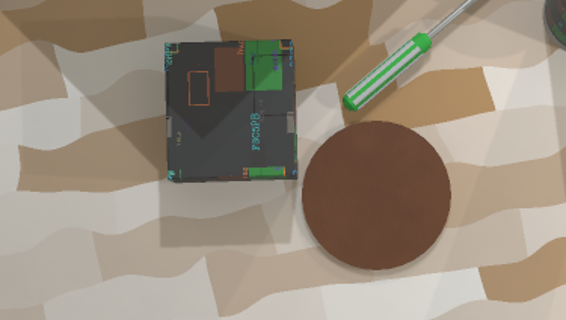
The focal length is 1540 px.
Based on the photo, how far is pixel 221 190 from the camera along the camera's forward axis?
1024mm

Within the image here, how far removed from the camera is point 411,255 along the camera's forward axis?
3.314ft

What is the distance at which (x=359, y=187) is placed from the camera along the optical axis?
1015 millimetres

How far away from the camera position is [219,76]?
98.5 centimetres

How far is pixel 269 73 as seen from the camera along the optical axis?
0.984 m

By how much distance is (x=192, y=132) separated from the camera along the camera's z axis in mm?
984

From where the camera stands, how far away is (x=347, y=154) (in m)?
1.017
